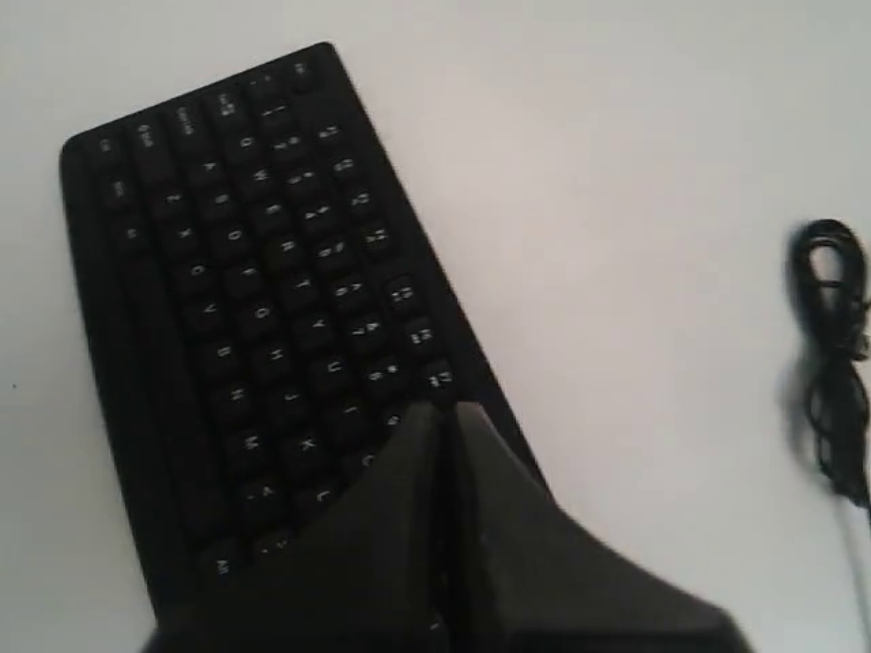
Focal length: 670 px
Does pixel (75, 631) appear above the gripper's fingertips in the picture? No.
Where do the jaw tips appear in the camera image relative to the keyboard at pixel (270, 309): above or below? Below.
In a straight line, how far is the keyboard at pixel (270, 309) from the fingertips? 16.4cm.
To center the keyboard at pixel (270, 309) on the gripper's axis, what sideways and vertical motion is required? 6.5cm left, 2.3cm down.
